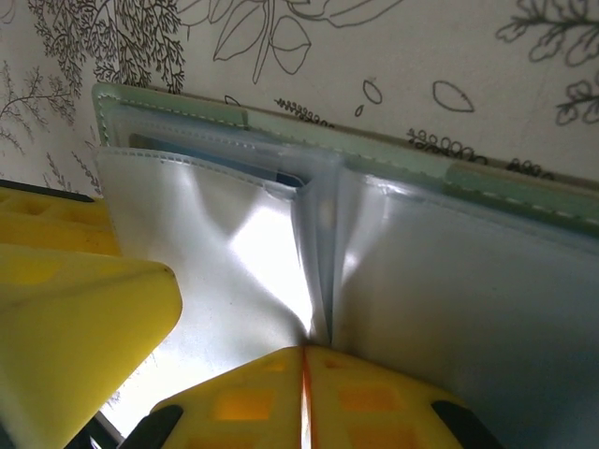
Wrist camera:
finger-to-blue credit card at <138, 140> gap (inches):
3.0
